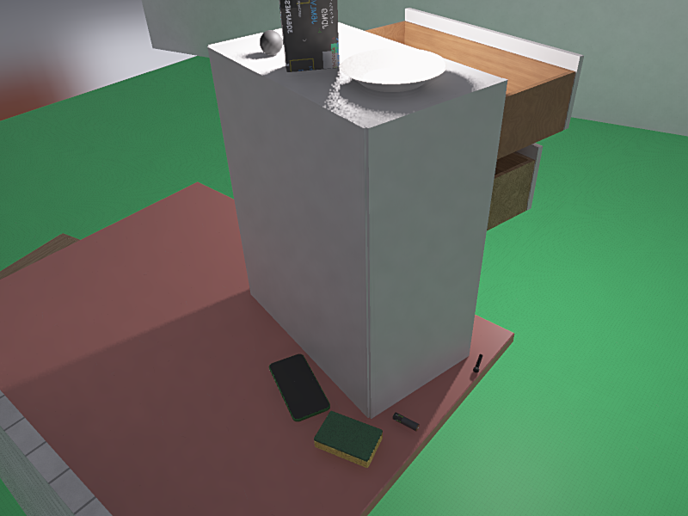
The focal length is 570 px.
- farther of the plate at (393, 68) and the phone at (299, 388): phone
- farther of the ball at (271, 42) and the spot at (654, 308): spot at (654, 308)
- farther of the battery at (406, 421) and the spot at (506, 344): spot at (506, 344)
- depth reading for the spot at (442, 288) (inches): 39.6
